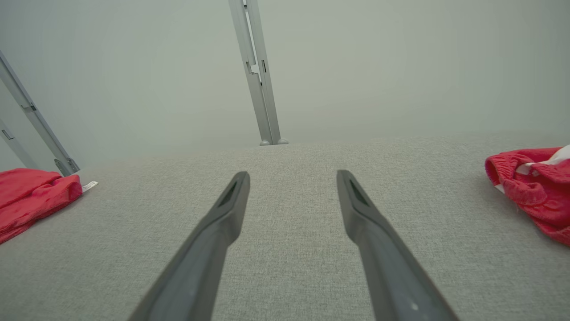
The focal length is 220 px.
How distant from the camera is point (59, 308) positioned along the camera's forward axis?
0.684 feet

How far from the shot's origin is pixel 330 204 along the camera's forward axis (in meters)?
0.269

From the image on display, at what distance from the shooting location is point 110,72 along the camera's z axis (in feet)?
2.492

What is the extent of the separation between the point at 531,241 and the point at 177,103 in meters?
0.888

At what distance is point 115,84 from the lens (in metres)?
0.780

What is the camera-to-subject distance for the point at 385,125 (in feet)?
2.252

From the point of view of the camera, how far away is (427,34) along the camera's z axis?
550 millimetres

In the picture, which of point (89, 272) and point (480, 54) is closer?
point (89, 272)

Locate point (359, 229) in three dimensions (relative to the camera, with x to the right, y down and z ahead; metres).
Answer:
(0.028, 0.026, 0.083)

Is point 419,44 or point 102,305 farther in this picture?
point 419,44

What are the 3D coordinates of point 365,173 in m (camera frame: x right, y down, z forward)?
(0.115, 0.017, 0.313)

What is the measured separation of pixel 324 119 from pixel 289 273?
0.576 m

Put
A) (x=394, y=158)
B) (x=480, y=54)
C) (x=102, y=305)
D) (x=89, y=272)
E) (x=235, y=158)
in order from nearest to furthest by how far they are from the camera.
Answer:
(x=102, y=305)
(x=89, y=272)
(x=394, y=158)
(x=235, y=158)
(x=480, y=54)

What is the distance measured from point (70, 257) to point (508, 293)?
0.451 metres

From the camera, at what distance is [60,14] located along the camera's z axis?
67.7 cm

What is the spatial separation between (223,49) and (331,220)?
0.618 meters

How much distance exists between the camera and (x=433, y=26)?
53.8 cm

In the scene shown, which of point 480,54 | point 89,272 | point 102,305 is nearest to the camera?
point 102,305

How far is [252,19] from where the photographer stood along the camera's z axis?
0.602 m

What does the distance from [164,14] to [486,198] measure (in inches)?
33.30

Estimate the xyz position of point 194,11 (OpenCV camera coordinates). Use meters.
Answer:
(-0.255, -0.425, 0.614)

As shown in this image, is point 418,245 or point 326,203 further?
point 326,203

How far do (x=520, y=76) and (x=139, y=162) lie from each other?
978 mm
